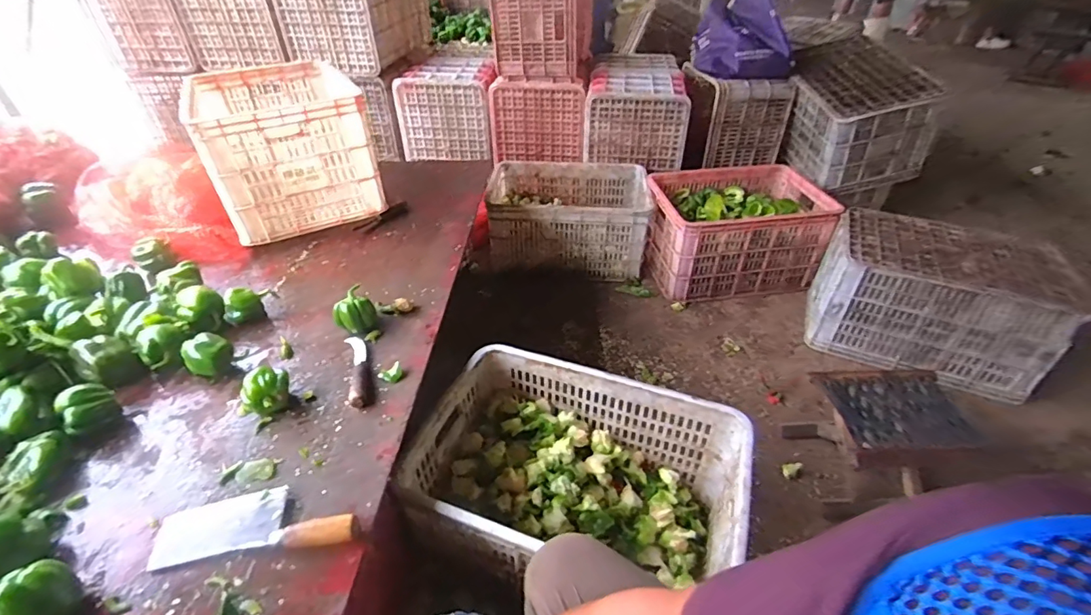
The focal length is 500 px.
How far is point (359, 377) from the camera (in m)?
0.830
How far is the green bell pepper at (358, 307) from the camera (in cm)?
91.4
